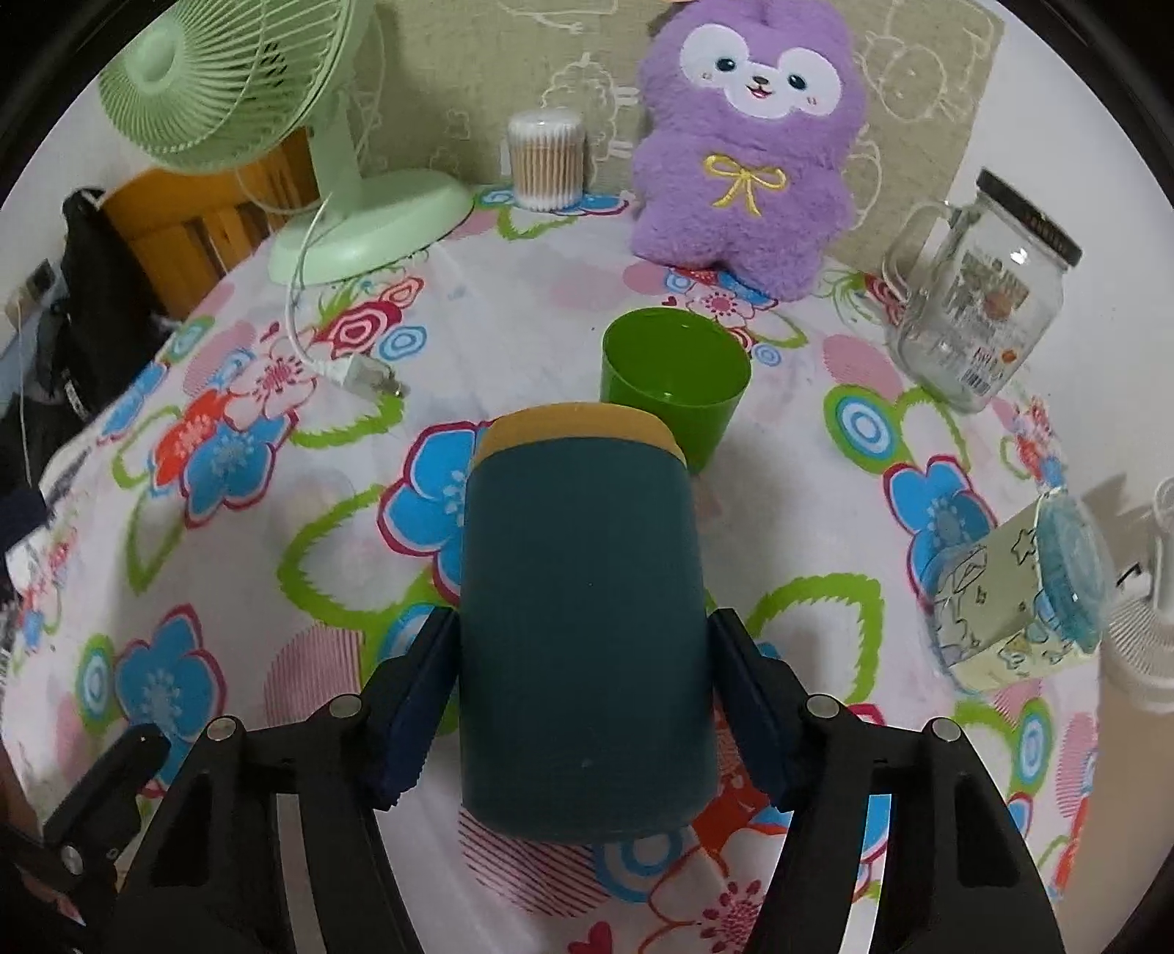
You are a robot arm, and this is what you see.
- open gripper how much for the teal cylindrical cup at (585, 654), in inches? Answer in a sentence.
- Edge to edge, the teal cylindrical cup at (585, 654) spans 2.3 inches.
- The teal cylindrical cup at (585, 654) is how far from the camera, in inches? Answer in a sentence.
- Seen from the camera, the teal cylindrical cup at (585, 654) lies at a depth of 3.5 inches.
